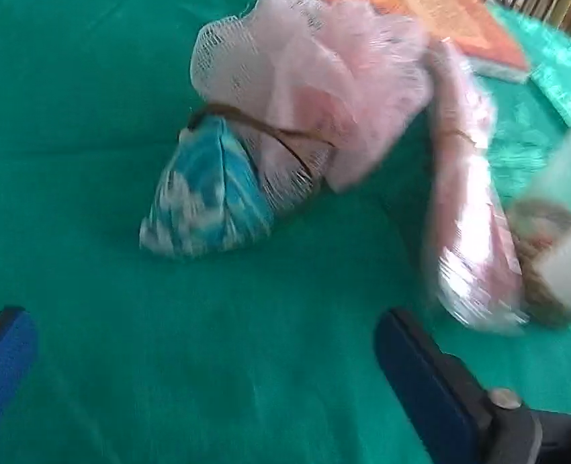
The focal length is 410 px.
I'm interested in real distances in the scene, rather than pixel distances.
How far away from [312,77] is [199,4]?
0.166 metres

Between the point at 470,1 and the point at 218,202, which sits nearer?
the point at 218,202

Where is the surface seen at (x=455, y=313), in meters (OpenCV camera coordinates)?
(0.066, 0.032, 0.148)

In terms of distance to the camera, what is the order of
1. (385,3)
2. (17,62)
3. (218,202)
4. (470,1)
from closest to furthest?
(218,202) → (17,62) → (385,3) → (470,1)

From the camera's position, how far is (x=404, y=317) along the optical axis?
0.106m

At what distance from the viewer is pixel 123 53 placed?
205 mm

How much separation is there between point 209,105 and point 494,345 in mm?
156

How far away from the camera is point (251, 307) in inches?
5.81

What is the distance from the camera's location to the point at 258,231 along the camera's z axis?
0.147 meters

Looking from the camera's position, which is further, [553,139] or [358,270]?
[553,139]

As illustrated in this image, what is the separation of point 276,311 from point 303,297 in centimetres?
1.3

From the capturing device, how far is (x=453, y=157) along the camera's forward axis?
170 mm

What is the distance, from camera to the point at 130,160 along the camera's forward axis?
0.168 m

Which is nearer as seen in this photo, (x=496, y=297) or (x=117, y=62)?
(x=496, y=297)

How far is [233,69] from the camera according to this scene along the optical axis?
0.440ft

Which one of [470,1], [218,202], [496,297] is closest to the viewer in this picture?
[218,202]

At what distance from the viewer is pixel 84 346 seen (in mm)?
124

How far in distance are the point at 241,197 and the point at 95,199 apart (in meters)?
0.065

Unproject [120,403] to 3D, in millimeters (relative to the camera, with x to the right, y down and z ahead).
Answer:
(-50, 57, 118)

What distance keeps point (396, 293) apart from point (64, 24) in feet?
0.801

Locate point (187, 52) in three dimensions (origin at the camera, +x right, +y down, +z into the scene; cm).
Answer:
(-5.4, -10.3, 21.7)

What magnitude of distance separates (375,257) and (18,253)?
143 mm

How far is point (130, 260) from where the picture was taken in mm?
145
